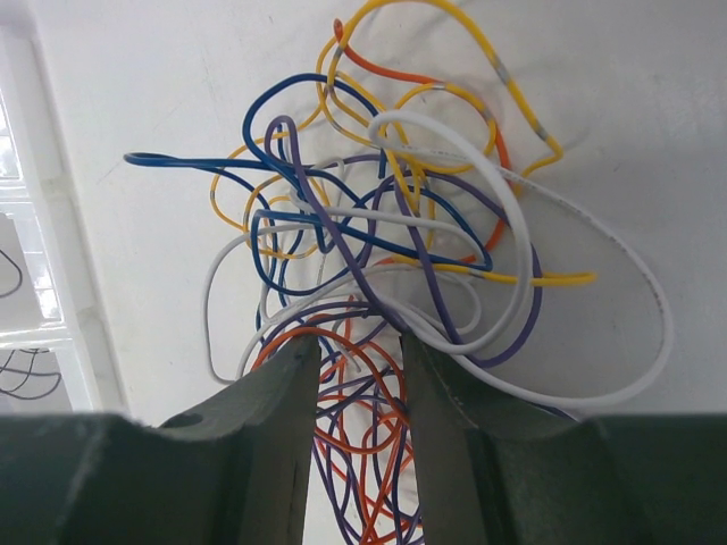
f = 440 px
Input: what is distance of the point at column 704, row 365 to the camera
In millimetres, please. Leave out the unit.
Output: 93
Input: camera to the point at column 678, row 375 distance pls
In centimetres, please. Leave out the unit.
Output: 9.6
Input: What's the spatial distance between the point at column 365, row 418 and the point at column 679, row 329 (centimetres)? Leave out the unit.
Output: 12.1
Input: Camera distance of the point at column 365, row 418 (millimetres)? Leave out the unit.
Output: 183
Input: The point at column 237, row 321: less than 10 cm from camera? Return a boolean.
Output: false
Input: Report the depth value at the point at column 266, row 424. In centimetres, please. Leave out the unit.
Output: 7.3
